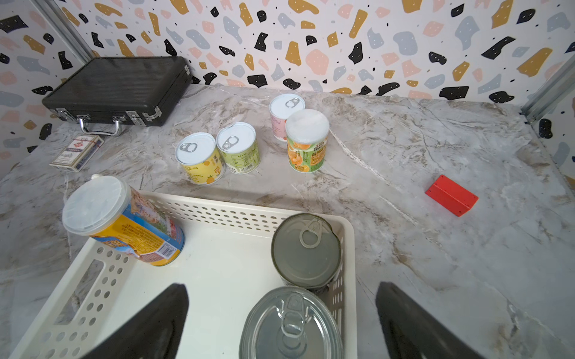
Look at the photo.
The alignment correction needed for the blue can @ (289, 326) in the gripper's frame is 5 millimetres right and 100 millimetres down.
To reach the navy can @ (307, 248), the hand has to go right.
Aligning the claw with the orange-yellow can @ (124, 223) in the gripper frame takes 183 millimetres left and 59 millimetres down.
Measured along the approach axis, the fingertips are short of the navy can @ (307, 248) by 97 millimetres.
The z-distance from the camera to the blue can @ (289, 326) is 177 millimetres.
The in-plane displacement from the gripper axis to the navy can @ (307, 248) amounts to 24 millimetres right and 70 millimetres down.
